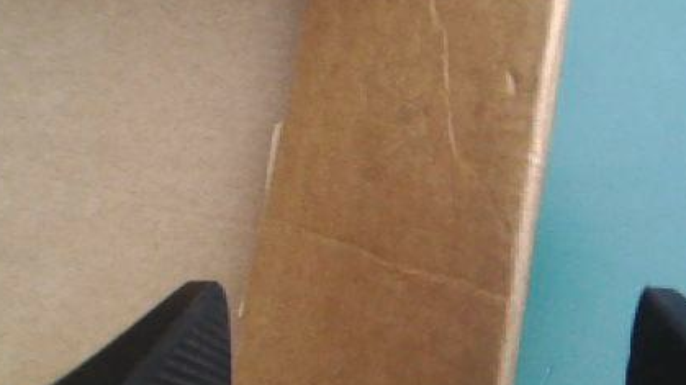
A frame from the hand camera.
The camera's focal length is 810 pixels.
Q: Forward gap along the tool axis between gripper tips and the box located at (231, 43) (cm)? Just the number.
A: 14.8
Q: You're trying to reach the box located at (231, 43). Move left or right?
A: left
